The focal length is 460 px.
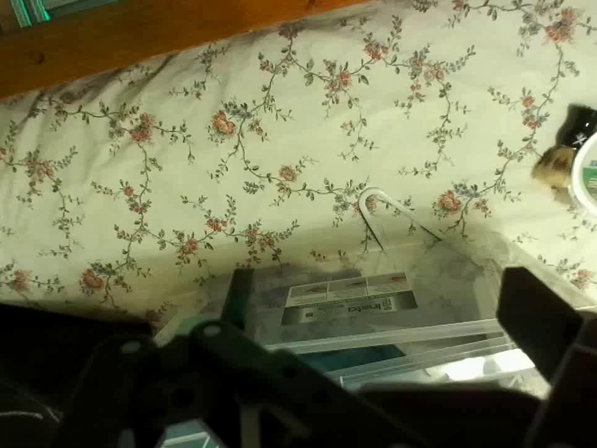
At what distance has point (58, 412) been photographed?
23.53 inches

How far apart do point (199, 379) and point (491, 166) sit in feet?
1.94

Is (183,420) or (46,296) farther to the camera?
(46,296)

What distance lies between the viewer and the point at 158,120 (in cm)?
63.7

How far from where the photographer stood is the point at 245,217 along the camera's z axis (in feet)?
2.21

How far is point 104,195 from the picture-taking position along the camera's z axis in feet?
2.20

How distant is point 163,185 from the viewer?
66.4cm

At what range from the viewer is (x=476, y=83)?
587 millimetres

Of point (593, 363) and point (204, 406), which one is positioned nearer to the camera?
point (593, 363)

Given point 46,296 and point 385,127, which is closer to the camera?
point 385,127

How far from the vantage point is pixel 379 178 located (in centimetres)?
63.6

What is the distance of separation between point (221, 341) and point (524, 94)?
0.60 meters

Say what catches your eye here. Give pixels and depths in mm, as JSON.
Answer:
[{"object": "small brush", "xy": [556, 164], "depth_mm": 591}]

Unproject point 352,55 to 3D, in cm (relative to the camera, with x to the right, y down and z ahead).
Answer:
(7.0, -21.7, 59.0)

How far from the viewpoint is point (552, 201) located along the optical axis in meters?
0.62

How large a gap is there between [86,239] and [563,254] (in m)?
0.70

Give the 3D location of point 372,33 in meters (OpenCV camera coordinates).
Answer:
(0.094, -0.241, 0.581)

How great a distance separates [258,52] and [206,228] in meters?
0.26
